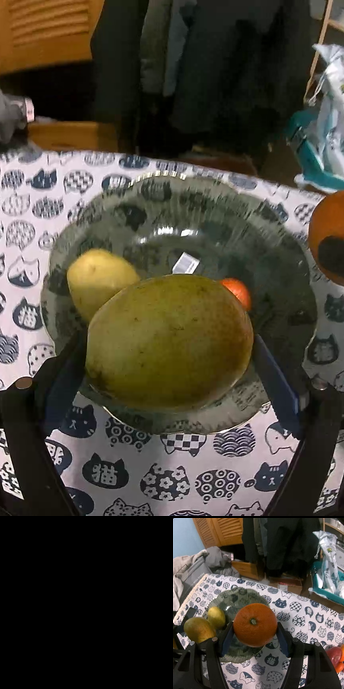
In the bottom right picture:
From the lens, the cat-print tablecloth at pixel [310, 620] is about 8.4 inches away.
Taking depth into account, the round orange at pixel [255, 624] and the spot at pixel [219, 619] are 7.4 inches apart.
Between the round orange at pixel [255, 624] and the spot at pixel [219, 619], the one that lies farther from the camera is the spot at pixel [219, 619].
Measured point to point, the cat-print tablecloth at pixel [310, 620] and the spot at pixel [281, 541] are 14.7 inches apart.
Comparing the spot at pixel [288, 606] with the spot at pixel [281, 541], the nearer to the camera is the spot at pixel [288, 606].
